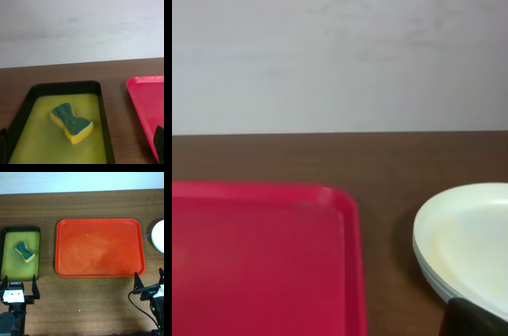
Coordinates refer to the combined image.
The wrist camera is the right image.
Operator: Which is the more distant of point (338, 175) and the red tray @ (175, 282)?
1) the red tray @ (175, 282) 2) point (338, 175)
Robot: 2
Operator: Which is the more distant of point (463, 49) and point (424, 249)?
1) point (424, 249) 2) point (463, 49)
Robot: 2
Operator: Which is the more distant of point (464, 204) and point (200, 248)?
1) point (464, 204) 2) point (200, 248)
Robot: 1
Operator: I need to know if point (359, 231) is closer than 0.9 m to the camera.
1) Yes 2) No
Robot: 1
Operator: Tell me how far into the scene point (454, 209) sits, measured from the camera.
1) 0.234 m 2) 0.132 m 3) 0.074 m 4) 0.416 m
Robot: 4
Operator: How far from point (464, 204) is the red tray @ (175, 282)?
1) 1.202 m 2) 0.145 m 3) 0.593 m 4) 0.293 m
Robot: 4
